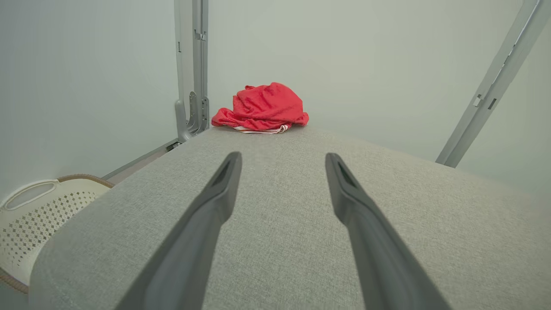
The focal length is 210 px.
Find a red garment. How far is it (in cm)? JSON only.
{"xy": [267, 104], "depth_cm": 45.7}
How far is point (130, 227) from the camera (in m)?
0.231
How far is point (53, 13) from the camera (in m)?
0.418
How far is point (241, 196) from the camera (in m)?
0.281
